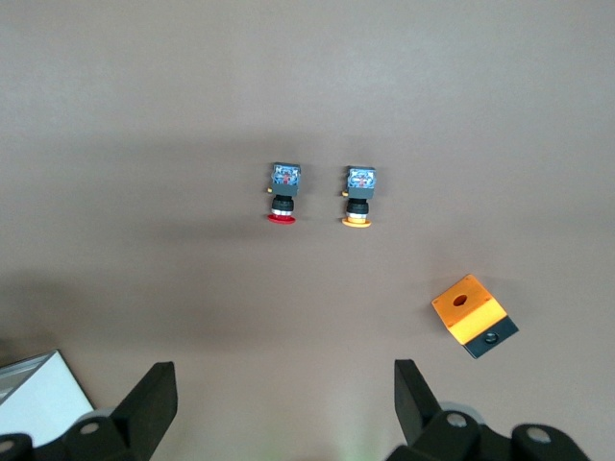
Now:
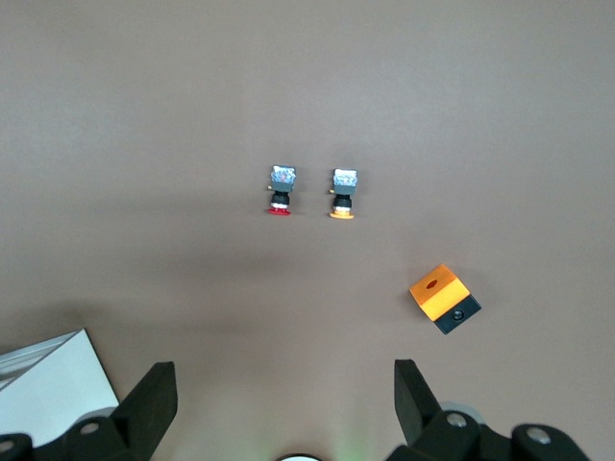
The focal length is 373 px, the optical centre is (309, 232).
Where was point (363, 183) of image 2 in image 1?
[382, 183]
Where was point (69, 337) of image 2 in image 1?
[42, 361]
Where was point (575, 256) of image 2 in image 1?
out of view
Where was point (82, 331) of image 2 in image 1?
[55, 354]
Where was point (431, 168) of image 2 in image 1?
[464, 164]
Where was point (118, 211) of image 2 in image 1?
[87, 218]
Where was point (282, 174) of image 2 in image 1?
[284, 174]
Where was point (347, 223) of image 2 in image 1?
[363, 231]
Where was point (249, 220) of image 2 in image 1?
[245, 227]
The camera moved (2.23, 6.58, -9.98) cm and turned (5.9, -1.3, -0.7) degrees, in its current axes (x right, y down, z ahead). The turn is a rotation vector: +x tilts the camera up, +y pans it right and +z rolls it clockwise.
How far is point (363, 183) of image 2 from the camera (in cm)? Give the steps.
Same point in image 1: (382, 183)
Lens distortion: small
Without the rotation = (382, 183) rotated by (-5.9, 1.3, 0.7) degrees = (391, 222)
Shift in y = 222 - 183 = 39 px
Pixels from centre = 222 - 232 = -10 px
Depth = (focal length · move down - pixels from centre · move ahead) / shift = (373 · 6.58 - (-10) · (-9.98)) / 39 = (2454.34 - 99.8) / 39 = 2354.54 / 39 = 60.4 cm
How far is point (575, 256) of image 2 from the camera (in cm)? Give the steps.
Same point in image 1: out of view, so can't triangulate
Depth by eye ≈ 61.5 cm
